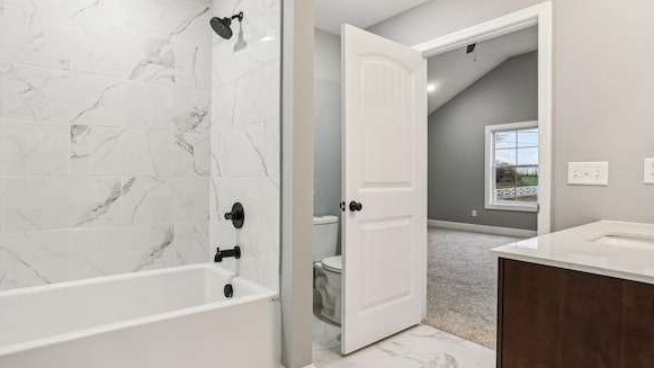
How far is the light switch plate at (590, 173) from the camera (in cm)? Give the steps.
Edges: (567, 173), (608, 173)
Physical size ≈ 21.1 cm
Apparent size = 608 − 567 = 41 px
Focal length ≈ 360 px
Depth = focal length × physical size / apparent size = 360 × 21.1 / 41 = 185.3 cm
